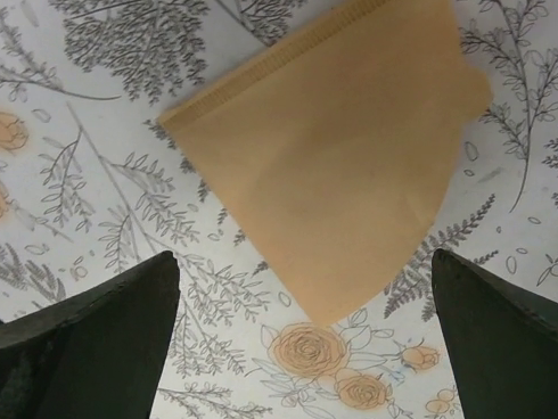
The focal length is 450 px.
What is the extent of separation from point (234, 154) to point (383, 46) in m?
0.071

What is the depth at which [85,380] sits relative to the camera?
90 mm

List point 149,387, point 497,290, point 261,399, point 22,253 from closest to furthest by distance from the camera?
point 497,290
point 149,387
point 22,253
point 261,399

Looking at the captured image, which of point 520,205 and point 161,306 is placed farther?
point 520,205

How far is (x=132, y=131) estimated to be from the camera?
187mm

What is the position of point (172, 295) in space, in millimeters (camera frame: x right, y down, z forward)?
(-34, 27, 144)

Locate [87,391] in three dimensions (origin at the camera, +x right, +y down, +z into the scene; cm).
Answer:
(-3.8, 3.6, 9.1)

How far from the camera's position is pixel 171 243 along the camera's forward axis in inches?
8.30

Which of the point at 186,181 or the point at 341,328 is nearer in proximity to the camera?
the point at 186,181

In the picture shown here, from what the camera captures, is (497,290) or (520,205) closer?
(497,290)

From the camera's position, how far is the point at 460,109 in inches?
6.37

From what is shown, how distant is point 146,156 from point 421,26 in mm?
120

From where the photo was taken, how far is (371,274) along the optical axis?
0.199 meters

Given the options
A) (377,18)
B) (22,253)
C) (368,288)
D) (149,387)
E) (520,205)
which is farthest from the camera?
(22,253)

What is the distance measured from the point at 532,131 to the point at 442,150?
3.6cm

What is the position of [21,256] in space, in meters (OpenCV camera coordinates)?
(-0.126, 0.023, 0.226)

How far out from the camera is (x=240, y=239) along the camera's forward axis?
205mm

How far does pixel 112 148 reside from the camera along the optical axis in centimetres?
19.2

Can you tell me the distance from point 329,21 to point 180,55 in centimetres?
5.7

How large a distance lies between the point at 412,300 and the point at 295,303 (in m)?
0.057

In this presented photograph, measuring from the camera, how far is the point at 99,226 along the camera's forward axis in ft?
0.693

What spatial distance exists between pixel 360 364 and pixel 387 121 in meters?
0.133

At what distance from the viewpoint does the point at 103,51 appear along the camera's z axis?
0.566ft
